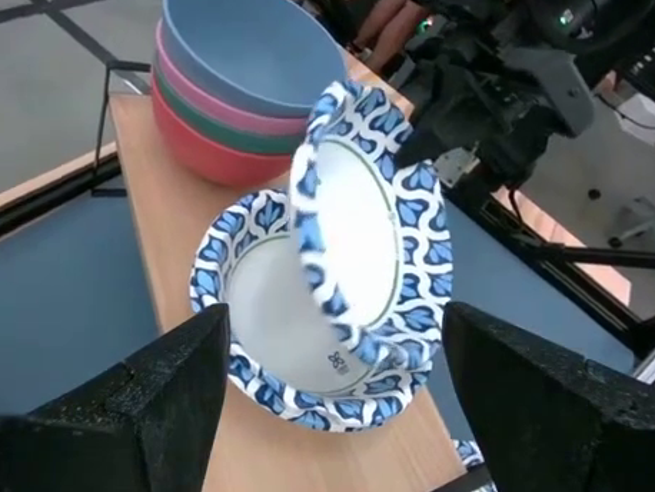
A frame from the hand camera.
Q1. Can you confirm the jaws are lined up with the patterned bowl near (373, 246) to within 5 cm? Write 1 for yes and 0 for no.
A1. 0

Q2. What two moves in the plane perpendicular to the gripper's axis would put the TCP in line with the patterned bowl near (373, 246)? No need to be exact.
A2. right: 5 cm; down: 7 cm

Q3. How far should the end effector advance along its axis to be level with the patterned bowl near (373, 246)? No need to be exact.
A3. 23 cm

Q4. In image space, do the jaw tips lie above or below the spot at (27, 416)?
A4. above

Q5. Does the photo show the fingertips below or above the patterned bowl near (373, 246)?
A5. below

